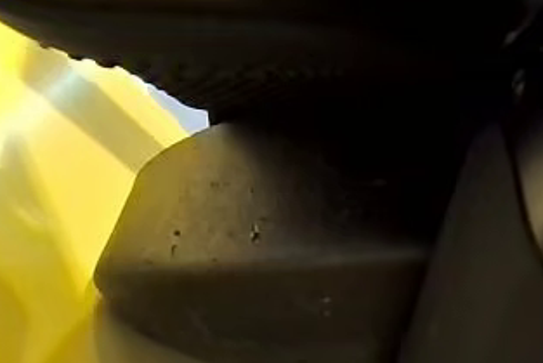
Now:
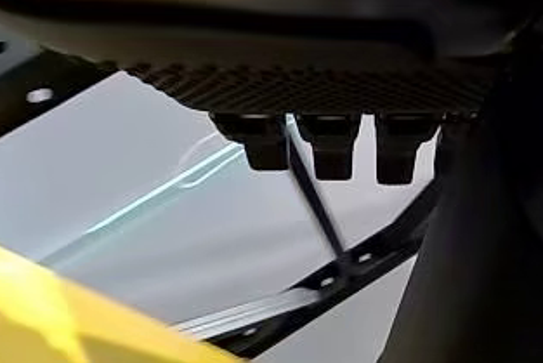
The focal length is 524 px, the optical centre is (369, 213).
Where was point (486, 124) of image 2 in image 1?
on the gripper
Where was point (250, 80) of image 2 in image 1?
on the gripper
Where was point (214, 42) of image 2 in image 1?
on the gripper
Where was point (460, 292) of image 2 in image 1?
on the gripper
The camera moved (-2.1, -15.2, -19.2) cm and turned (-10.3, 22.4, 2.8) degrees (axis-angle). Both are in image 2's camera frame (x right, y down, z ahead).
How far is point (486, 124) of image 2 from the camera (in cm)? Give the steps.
Match in image 1: it moves with the camera, so can't triangulate
Depth by eye ≈ 6.2 cm
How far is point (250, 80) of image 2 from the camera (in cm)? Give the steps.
Match in image 1: it moves with the camera, so can't triangulate
Depth by eye ≈ 7.3 cm
